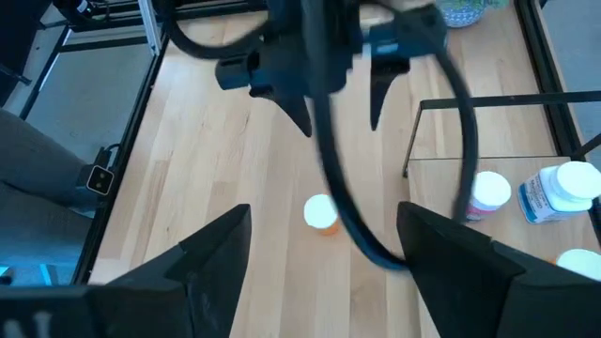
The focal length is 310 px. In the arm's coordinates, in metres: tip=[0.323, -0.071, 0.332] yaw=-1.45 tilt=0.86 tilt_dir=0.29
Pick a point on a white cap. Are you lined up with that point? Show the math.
White cap: at (320, 212)
Going straight down, the gripper lands at: (356, 299)
Error right in the image ≈ -0.035 m
Error up in the image ≈ 0.099 m
Image right, in the arm's axes = (cos(yaw), sin(yaw)) = (cos(-1.45), sin(-1.45)) = (0.121, -0.993)
Image up, in the arm's axes = (-sin(yaw), cos(yaw)) = (0.993, 0.121)
Move = error right × image right + error up × image up = -0.035 × (0.121, -0.993) + 0.099 × (0.993, 0.121) = (0.094, 0.047) m
Goal = tip + move = (0.323, -0.071) + (0.094, 0.047) = (0.417, -0.024) m
Length of the move = √(0.094² + 0.047²) = 0.105 m
Lined up (within 0.02 m)? 0.105 ≥ 0.02, so no
